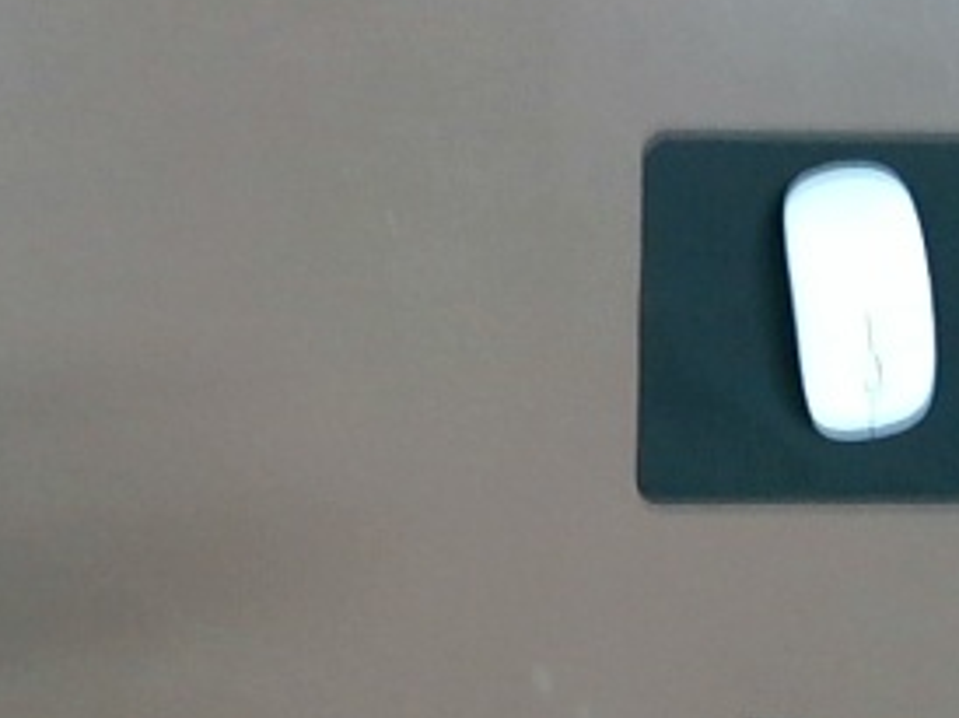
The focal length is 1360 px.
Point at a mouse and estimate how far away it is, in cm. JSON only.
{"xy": [859, 278], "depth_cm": 56.6}
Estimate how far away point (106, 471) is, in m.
0.58
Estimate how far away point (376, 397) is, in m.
0.59
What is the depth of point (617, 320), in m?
0.59
